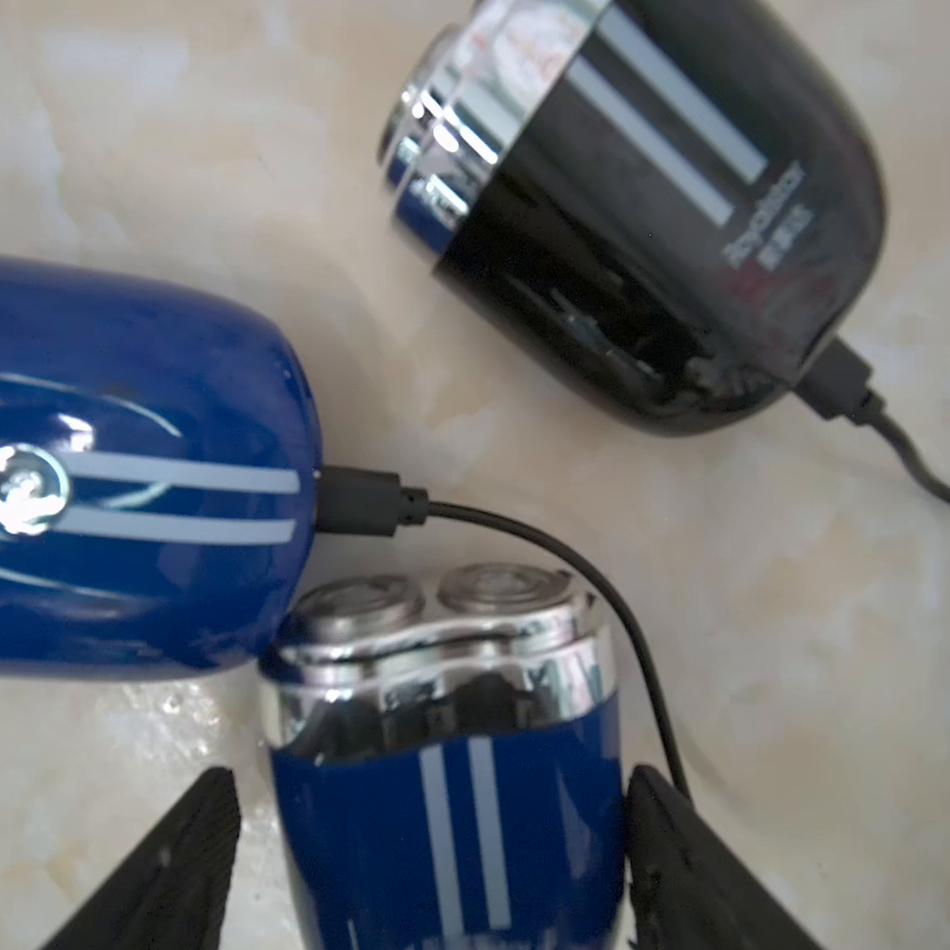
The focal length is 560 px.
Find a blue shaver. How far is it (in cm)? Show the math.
Location: (441, 730)
Edge pixels: (277, 792), (621, 773)
Span in pixels = √((621 - 277)² + (792 - 773)²) = 345 px
Actual span ≈ 4.9 cm
Distance from the camera = focal length · actual span / span in pixels = 560 · 4.9 / 345 = 8.0 cm
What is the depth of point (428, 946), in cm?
7.3
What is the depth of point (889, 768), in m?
0.120
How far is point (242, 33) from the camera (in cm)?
9.5
